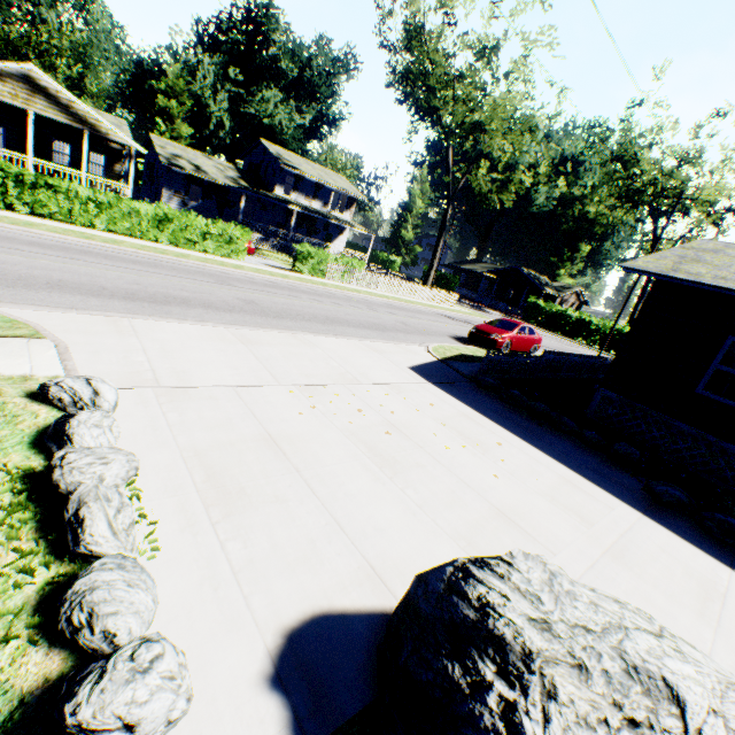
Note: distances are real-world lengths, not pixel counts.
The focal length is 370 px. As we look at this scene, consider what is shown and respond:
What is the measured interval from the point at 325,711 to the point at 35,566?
2383 millimetres

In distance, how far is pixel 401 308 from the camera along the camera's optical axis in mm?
23656

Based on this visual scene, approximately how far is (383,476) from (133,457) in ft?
10.3

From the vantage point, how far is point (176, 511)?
12.1 ft

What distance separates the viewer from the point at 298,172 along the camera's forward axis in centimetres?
3853

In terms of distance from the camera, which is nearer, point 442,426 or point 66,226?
point 442,426

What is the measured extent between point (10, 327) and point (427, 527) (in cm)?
723

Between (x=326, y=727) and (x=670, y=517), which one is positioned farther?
(x=670, y=517)

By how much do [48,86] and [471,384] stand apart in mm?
28533

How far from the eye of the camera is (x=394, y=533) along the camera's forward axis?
432 centimetres

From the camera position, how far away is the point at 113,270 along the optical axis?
37.9 feet

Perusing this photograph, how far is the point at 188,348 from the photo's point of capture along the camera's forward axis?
7.44m

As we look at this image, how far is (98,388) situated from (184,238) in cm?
1739

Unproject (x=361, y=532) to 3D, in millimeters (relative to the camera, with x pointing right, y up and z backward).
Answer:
(-72, -1873, -4176)

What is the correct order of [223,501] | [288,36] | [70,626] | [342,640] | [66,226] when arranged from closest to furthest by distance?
[70,626]
[342,640]
[223,501]
[66,226]
[288,36]

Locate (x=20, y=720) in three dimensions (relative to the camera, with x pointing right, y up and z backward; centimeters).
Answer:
(-195, -198, -206)

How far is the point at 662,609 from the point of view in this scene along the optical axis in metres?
4.45

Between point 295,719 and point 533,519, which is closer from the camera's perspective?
point 295,719

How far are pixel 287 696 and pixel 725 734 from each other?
8.29 feet

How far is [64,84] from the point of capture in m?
64.1

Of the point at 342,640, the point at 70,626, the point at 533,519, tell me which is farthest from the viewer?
the point at 533,519

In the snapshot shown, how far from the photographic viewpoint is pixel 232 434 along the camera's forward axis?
17.1 feet

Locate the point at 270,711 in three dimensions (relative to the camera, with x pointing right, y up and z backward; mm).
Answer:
(-640, -2269, -2424)
